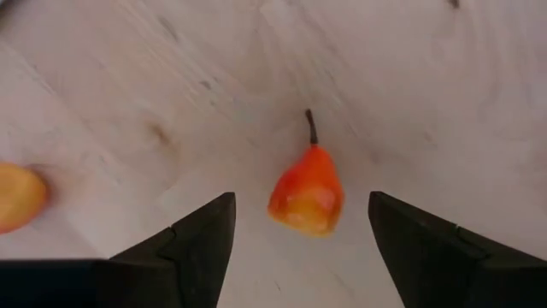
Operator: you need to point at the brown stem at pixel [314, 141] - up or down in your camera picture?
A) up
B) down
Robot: A)
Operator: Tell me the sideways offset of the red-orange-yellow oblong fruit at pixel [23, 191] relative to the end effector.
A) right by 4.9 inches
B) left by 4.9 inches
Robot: B)
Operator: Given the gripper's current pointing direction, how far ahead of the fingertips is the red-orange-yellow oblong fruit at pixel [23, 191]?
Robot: 0.5 inches.
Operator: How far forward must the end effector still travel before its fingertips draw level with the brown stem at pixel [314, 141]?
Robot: 1.0 inches.
